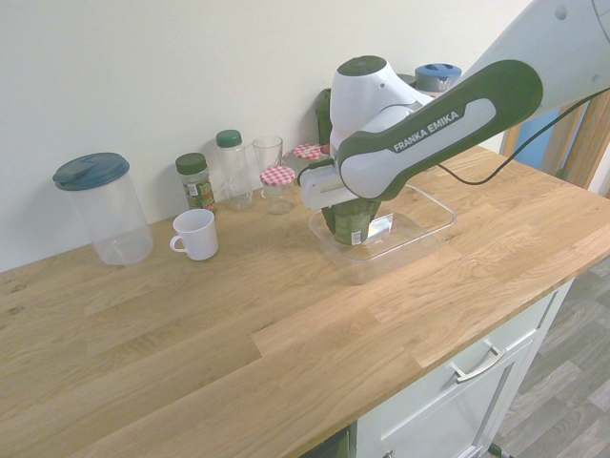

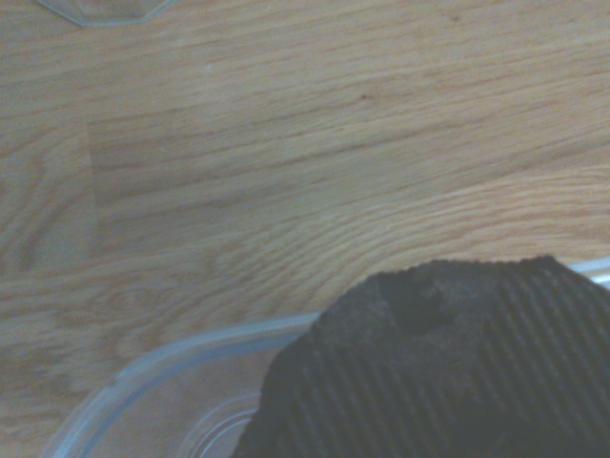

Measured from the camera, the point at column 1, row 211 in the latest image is 17.6 cm away.
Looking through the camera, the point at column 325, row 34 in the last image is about 19.1 cm away.
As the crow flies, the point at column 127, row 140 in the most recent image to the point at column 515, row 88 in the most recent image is 12.4 cm.
